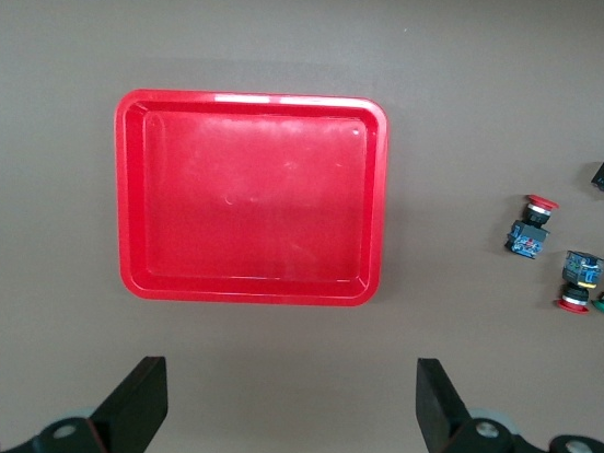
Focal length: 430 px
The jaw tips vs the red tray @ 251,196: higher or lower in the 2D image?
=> Lower
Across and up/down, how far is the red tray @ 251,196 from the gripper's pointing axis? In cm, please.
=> Left 8.0 centimetres / up 4.2 centimetres
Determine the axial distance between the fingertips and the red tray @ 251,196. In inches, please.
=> Approximately 15.5 inches
